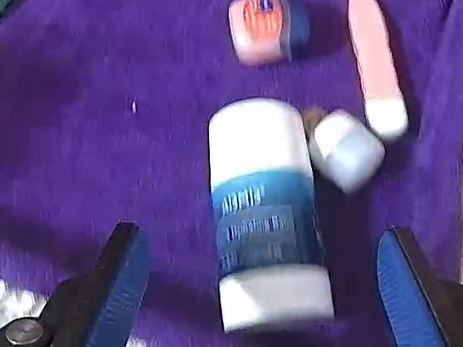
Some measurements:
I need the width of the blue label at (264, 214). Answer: About 3.2 centimeters across.
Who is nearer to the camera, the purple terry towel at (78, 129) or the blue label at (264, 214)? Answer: The nearer one is the blue label.
